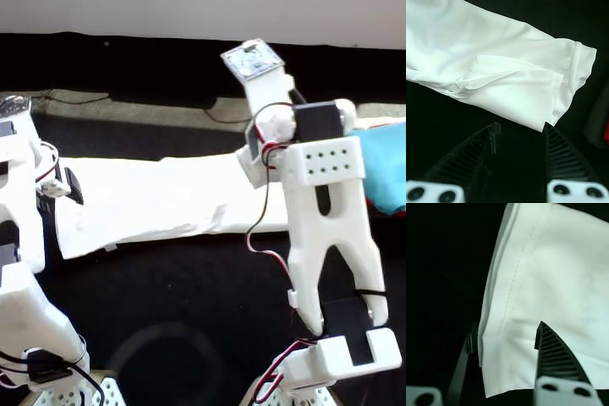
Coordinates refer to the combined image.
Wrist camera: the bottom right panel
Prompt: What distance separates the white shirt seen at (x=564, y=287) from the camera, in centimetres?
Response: I'd say 14.1 cm.

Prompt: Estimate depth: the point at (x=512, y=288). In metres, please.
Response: The point at (x=512, y=288) sits about 0.134 m away.

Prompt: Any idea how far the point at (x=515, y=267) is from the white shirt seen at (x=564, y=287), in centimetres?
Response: Approximately 4.0 cm.

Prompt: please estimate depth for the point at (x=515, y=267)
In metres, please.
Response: I'd estimate 0.128 m.

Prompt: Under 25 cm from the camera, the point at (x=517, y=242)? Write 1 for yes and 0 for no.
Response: 1

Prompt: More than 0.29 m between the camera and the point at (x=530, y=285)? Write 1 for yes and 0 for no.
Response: 0

